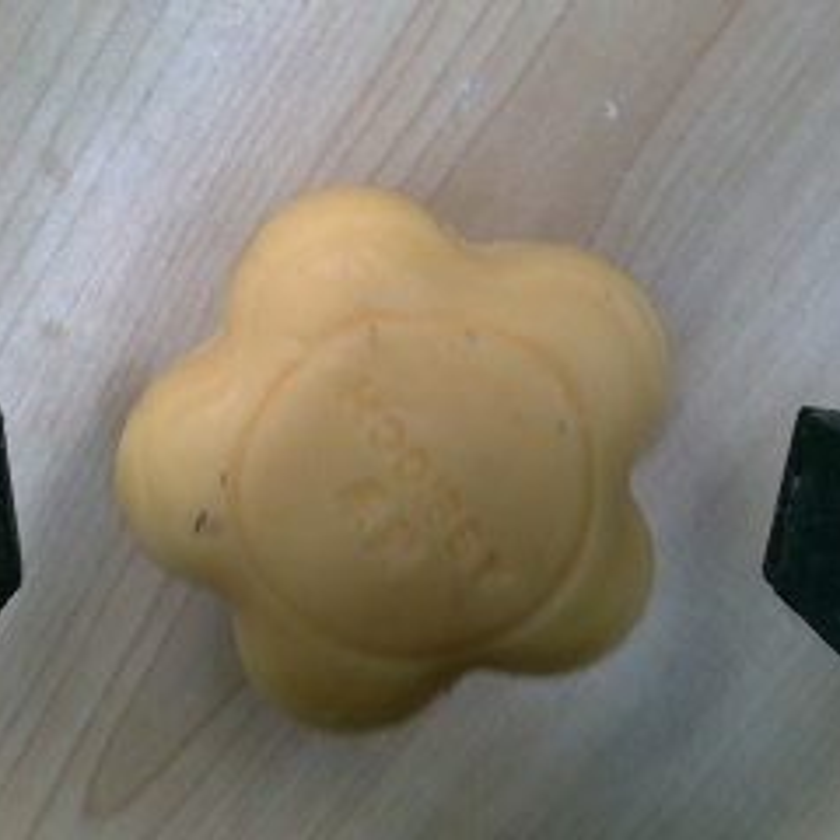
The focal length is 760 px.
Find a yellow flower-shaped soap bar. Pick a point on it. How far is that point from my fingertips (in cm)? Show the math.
Where the fingertips would meet: pixel (379, 433), depth ≈ 11.2 cm
Yellow flower-shaped soap bar: pixel (379, 446), depth ≈ 7.9 cm
Forward = object depth − fingertip depth = 7.9 − 11.2 = -3.3 cm
Right of the fingertips ≈ -0.3 cm
Down from the fingertips ≈ 0.1 cm
Total distance = √(forward² + right² + down²) = √((-3.3)² + (-0.3)² + 0.1²) = 3.3 cm
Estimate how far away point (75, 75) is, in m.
0.104
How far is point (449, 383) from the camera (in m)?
0.079
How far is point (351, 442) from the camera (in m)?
0.079
